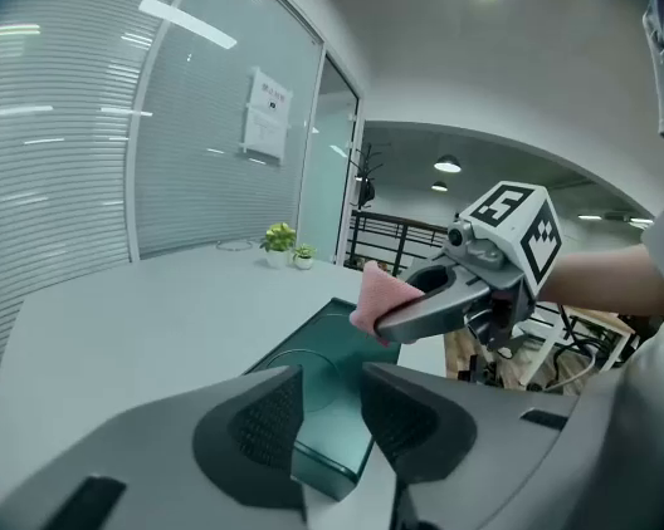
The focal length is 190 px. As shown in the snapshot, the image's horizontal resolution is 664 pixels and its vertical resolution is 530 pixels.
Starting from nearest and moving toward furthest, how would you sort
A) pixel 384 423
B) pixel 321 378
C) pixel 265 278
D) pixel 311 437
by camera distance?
pixel 384 423, pixel 311 437, pixel 321 378, pixel 265 278

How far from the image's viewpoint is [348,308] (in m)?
0.32

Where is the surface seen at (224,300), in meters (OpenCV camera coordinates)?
(-0.248, 0.082, 0.397)

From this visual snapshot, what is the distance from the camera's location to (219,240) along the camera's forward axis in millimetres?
877

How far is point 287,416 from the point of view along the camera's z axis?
0.08 meters

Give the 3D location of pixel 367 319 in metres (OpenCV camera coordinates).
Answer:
(0.032, 0.049, 0.165)

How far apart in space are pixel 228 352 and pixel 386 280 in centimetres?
26.5

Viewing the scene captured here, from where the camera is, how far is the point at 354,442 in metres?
0.12

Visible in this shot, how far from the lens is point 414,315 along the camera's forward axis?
148 mm

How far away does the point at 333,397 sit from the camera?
16.1 cm

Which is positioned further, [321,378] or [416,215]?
[416,215]

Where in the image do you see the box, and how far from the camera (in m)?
(325, 367), 0.196 m

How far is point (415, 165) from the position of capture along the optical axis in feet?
10.23

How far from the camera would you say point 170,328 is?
0.902ft

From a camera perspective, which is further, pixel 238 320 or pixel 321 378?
pixel 238 320

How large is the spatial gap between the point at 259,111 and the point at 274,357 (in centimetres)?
117.1

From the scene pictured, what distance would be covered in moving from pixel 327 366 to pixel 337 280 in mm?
426

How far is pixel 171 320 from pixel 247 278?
0.25m
